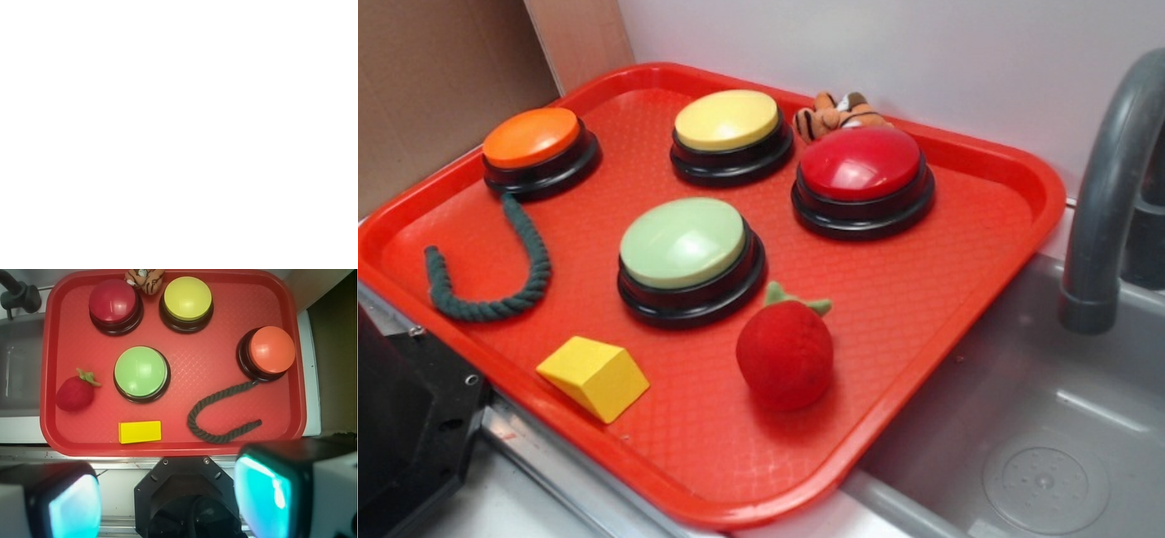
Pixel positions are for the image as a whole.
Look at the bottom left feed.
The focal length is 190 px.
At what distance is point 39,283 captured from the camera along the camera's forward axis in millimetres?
295

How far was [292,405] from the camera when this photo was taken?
0.284 meters

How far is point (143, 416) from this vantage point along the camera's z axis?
0.284 metres

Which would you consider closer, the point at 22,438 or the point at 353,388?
the point at 353,388

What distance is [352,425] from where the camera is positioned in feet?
0.790

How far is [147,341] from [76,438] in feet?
0.617

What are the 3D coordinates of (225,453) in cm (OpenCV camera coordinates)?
(8.3, 7.0, 27.4)

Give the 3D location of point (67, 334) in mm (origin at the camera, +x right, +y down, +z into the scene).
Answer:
(-168, -116, 290)

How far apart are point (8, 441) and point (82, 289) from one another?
0.281m

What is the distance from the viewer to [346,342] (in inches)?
9.45

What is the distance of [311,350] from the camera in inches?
11.59

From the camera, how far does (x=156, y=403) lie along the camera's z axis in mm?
286

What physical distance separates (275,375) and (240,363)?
55mm

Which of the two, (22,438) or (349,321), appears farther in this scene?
(22,438)

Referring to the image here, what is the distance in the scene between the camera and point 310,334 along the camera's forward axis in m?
0.296

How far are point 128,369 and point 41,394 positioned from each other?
0.144m

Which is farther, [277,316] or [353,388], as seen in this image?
[277,316]
